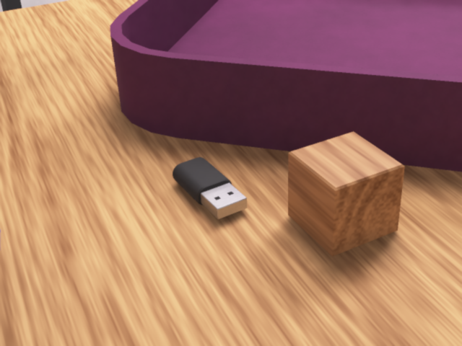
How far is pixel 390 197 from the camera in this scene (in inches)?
8.46

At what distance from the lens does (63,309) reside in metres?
0.200

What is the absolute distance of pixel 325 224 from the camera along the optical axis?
213 mm

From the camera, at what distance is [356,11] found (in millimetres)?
399

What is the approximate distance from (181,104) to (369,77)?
7.7 cm

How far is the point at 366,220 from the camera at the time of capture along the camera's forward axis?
21.4cm

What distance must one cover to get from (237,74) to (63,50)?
5.96 inches

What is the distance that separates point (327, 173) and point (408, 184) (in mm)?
54

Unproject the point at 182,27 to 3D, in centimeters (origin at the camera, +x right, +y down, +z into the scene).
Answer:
(-2.7, -8.1, 37.6)

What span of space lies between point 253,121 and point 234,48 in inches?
3.94

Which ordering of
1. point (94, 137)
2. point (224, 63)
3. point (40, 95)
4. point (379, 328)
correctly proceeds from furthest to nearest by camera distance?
point (40, 95) > point (94, 137) > point (224, 63) > point (379, 328)

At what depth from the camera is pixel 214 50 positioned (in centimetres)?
35.8

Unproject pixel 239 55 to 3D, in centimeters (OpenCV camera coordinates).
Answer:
(0.4, -6.1, 35.1)

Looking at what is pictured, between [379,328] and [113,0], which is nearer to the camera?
[379,328]

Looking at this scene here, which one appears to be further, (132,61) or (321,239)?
(132,61)

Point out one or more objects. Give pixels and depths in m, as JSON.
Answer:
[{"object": "plug", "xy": [209, 187], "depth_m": 0.240}]

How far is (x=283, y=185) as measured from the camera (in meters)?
0.251

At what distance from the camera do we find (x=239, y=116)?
0.271 m
